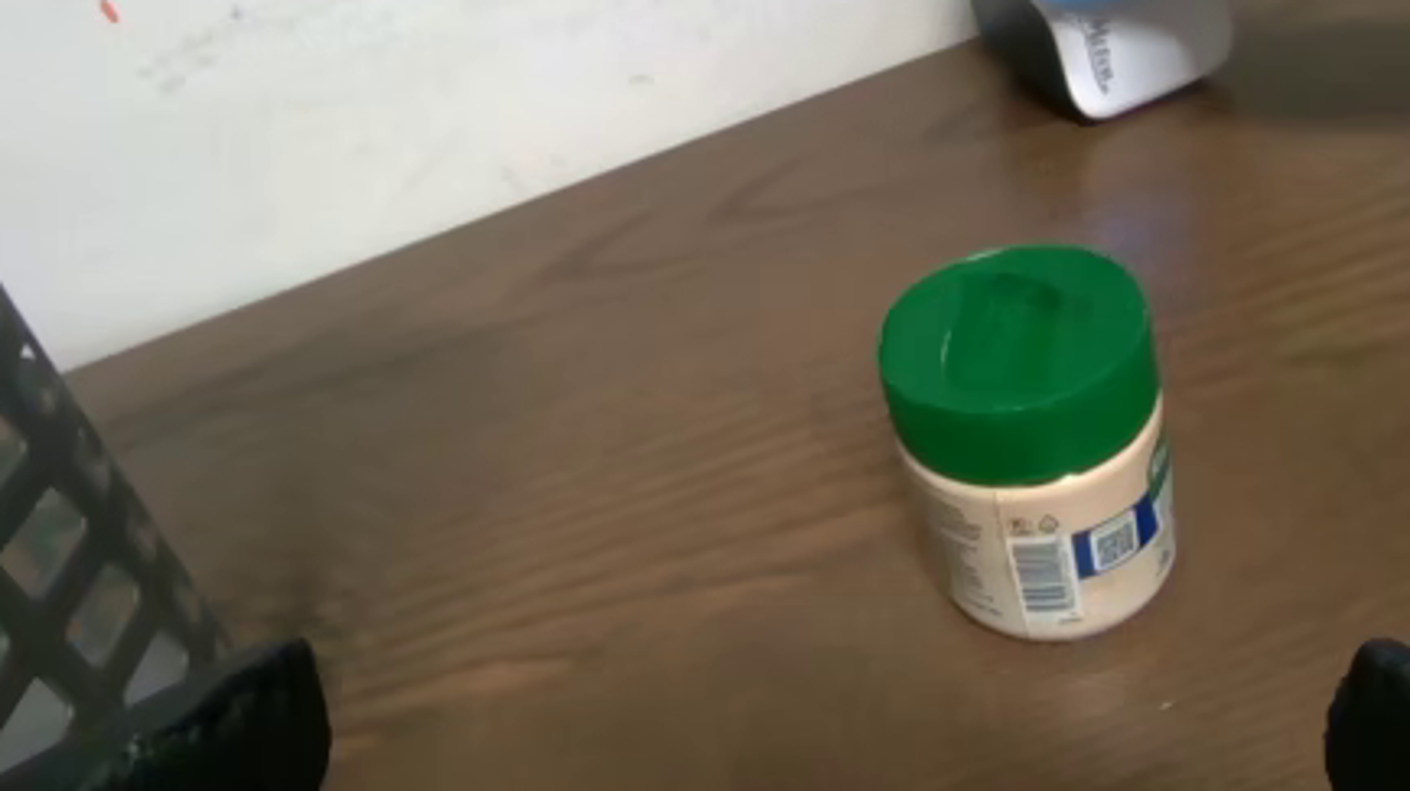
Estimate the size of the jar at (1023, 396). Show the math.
Physical size ≈ 10.0 cm
Endpoints: (1000, 253), (1064, 638)
Size in pixels = √((1064 − 1000)² + (638 − 253)²) = 390 px
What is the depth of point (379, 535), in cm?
39.4
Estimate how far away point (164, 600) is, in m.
0.254
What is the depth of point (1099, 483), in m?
0.246
